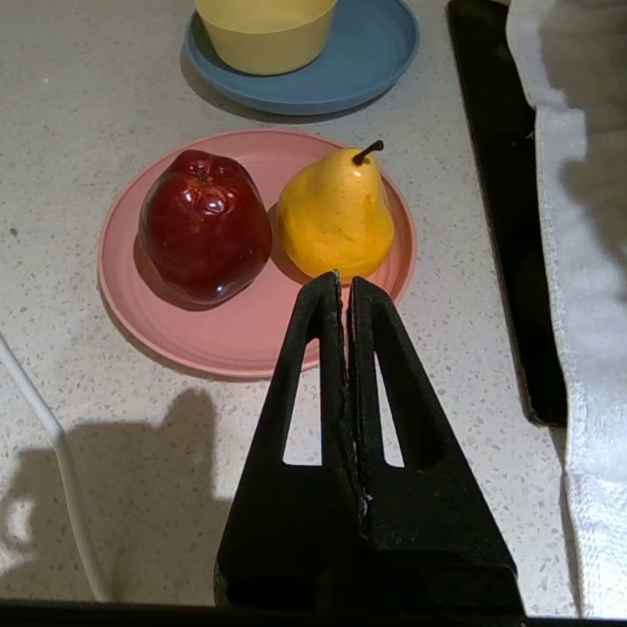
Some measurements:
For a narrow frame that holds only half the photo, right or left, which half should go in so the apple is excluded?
Right.
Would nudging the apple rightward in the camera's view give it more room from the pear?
No.
